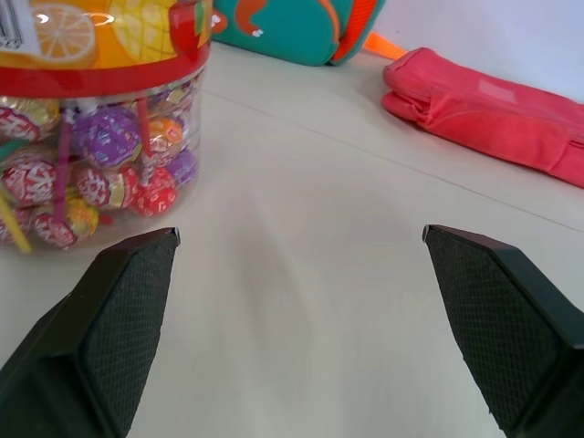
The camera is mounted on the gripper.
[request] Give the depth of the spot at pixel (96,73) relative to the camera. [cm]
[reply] 13.9
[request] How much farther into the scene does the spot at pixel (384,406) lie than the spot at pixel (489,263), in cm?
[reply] 7.0
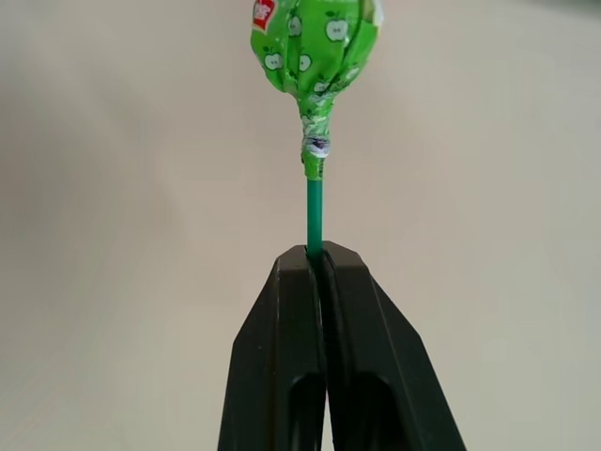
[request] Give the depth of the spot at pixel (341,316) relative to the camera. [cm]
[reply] 6.7
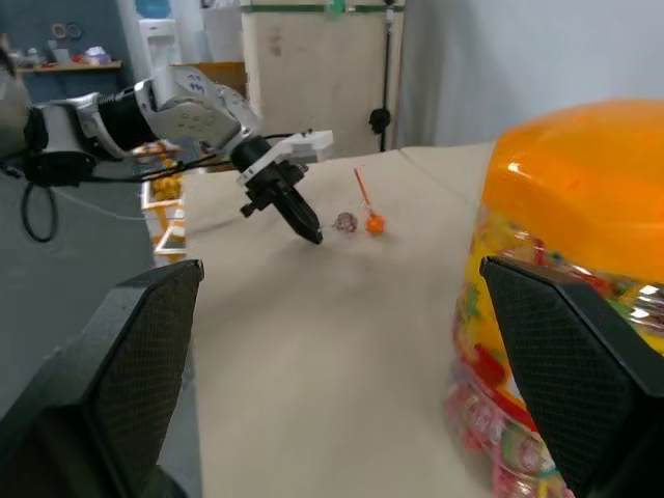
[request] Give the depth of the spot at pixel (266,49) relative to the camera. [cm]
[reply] 108.3
